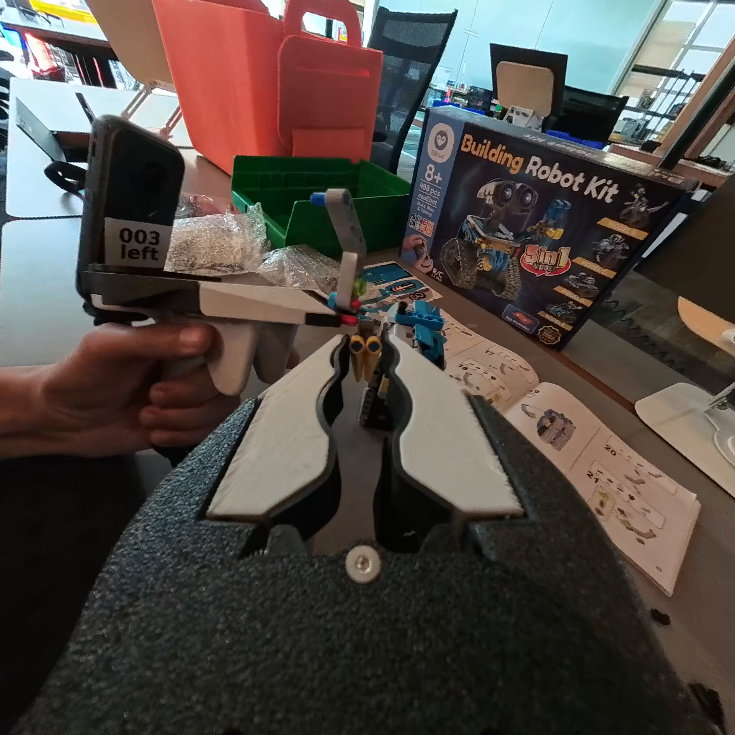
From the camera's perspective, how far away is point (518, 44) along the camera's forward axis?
321.0cm

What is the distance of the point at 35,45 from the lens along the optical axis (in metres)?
2.082

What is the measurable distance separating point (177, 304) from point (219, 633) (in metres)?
0.139

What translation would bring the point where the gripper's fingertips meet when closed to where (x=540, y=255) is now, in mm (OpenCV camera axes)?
(231, -133, 258)

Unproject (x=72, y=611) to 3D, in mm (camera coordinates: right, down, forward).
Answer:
(-157, 130, 164)

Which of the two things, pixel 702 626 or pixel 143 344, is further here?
pixel 702 626

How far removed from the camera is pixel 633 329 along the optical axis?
2056mm

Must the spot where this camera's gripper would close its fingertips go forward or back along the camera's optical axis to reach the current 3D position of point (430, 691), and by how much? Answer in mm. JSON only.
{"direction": "back", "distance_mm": 113}

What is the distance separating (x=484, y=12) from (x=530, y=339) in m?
4.900

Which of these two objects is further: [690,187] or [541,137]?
[541,137]

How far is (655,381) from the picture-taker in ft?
1.480

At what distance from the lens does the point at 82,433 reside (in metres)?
0.195

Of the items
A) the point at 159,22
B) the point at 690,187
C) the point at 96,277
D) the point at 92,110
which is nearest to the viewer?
the point at 96,277

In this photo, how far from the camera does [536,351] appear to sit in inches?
17.82

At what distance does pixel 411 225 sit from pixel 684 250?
13.92 inches

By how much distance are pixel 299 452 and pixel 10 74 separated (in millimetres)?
3567

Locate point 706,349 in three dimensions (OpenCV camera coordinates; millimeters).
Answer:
(2216, -119, 2013)

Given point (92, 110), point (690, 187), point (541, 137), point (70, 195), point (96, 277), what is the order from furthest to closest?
point (92, 110) > point (70, 195) > point (541, 137) > point (690, 187) > point (96, 277)

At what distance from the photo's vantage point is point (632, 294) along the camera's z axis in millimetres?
2440

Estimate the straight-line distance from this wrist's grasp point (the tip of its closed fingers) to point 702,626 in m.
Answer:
0.339

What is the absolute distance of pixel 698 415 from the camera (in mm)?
406

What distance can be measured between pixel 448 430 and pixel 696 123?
1577 mm

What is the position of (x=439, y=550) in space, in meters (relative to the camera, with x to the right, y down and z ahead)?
(0.013, 0.033, 0.056)

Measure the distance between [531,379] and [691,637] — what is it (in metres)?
0.248

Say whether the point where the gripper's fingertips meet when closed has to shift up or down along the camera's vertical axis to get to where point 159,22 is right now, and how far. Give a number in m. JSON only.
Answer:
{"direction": "up", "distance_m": 0.677}

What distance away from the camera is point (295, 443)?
0.079 metres

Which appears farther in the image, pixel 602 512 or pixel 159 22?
pixel 159 22
